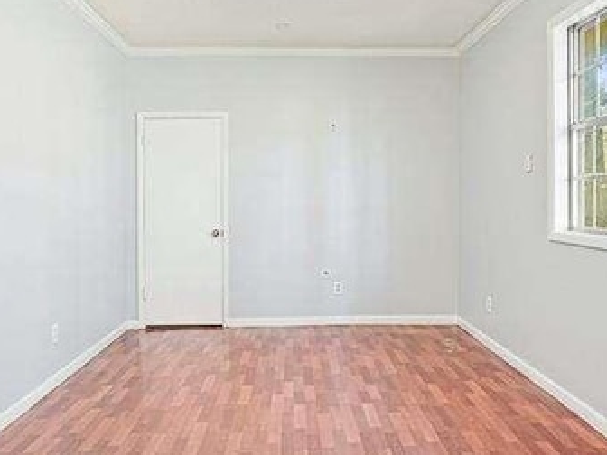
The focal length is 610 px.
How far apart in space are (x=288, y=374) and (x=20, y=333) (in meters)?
1.72

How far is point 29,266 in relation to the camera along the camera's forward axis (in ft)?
11.8

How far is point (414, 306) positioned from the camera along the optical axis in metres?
5.80

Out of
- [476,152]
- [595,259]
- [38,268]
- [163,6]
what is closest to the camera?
[595,259]

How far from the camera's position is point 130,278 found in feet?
18.8

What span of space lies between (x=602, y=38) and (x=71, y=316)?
3801 millimetres

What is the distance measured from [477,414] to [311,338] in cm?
211

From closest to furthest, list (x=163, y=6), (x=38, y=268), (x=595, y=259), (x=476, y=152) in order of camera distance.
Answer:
(x=595, y=259) < (x=38, y=268) < (x=163, y=6) < (x=476, y=152)

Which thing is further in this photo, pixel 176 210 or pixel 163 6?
pixel 176 210

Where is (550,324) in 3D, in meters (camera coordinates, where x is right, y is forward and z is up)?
(1.52, 3.71, -0.59)

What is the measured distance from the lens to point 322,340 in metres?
5.21

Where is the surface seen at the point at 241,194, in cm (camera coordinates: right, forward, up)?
(-59, 573, 32)

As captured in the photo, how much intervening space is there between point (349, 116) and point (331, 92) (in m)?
0.28

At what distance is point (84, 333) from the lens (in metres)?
4.54

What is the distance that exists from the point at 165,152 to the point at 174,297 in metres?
1.36

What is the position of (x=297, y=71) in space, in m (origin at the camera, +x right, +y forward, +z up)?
(-0.06, 5.70, 1.48)

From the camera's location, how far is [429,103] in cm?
572

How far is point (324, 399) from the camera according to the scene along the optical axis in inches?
144

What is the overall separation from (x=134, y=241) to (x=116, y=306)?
25.9 inches

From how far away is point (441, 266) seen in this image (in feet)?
19.0

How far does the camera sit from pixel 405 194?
5.77m

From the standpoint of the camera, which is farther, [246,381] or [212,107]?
[212,107]

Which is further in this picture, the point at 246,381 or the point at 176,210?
the point at 176,210
